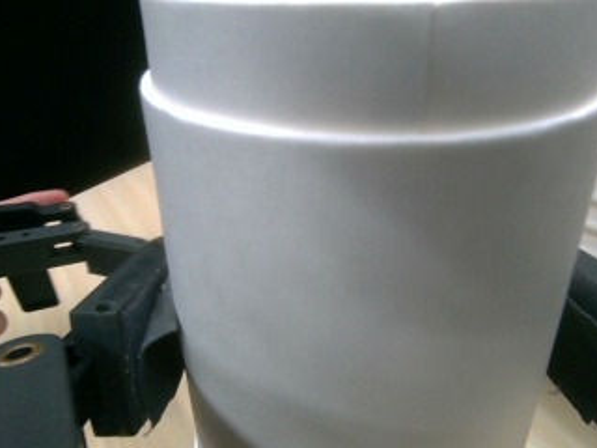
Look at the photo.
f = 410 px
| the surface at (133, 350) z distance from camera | 66 millimeters |
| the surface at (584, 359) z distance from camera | 69 millimeters |
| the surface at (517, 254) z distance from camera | 47 millimeters |
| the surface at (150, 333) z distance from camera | 70 millimeters |
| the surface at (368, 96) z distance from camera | 38 millimeters |
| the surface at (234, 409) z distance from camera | 64 millimeters |
